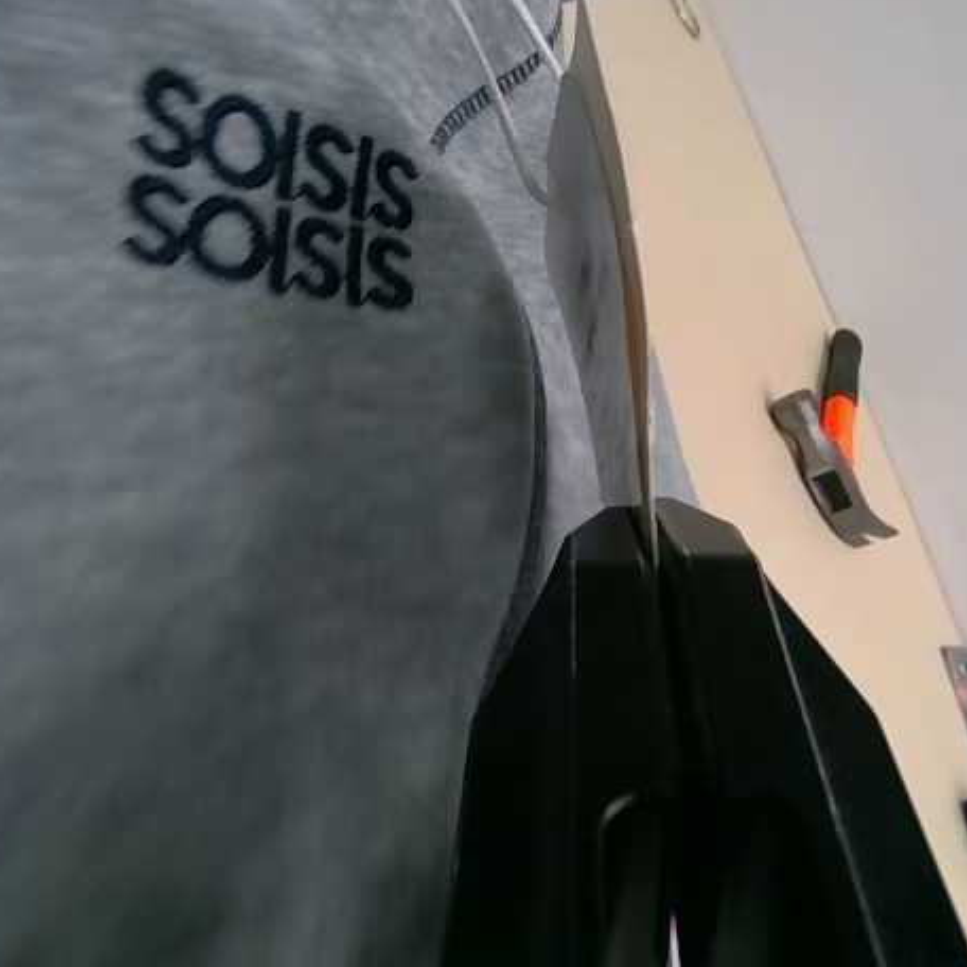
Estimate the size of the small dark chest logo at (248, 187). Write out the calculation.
Physical span ≈ 4.1 cm
Edge pixels: (156, 166), (412, 225)
Span in the image = √((412 − 156)² + (225 − 166)²) = 263 px
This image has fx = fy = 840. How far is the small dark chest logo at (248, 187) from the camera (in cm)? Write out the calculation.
Distance = focal length × physical span / span in the image = 840 × 4.1 / 263 = 13.1 cm
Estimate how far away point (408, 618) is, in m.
0.112
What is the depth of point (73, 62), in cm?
10.5
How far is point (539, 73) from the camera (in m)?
0.193
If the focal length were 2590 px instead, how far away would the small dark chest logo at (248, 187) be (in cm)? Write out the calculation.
Distance = focal length × physical span / span in the image = 2590 × 4.1 / 263 = 40.4 cm
